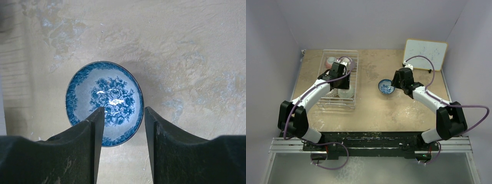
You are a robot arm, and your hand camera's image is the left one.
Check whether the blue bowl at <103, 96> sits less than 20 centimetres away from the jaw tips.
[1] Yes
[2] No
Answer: 1
